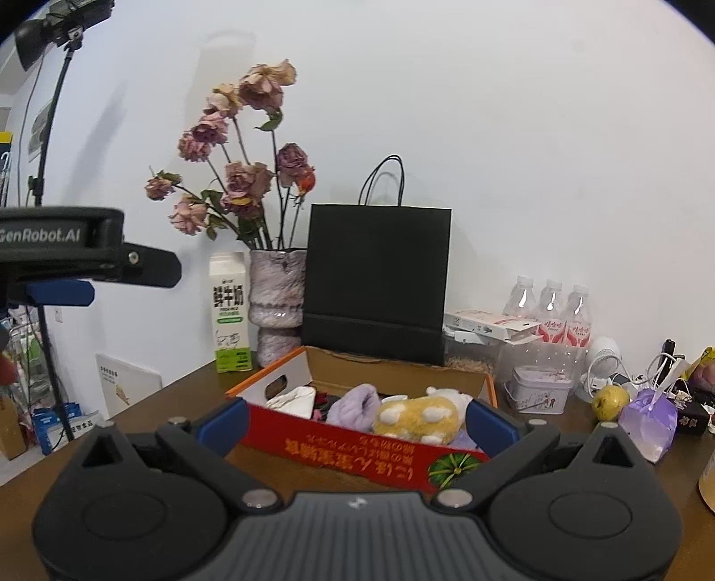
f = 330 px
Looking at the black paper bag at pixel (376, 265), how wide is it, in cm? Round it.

Roughly 25 centimeters

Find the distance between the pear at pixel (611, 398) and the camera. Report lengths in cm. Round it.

Roughly 43 centimeters

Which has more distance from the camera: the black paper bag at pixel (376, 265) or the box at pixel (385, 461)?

The black paper bag

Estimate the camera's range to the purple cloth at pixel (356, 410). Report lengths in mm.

Roughly 417 millimeters

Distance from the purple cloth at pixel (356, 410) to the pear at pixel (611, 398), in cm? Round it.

Roughly 43 centimeters

